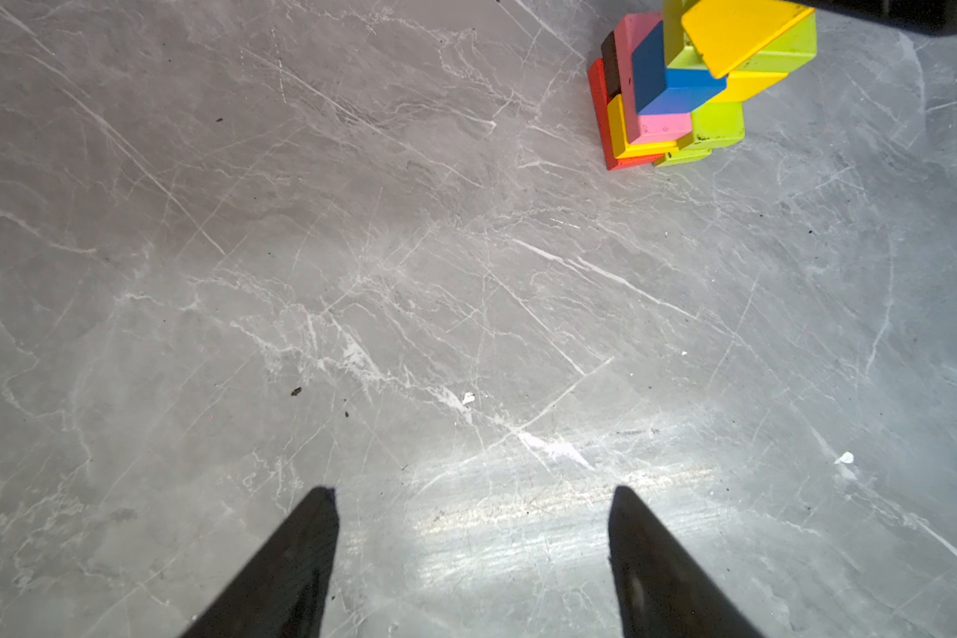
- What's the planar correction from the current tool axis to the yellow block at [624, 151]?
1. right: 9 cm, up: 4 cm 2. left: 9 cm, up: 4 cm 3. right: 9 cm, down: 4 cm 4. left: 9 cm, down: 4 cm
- 1
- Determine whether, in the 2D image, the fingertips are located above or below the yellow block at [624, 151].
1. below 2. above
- 1
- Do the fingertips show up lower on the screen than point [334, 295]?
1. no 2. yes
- 2
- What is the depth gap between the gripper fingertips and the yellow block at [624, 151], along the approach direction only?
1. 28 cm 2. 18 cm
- 2
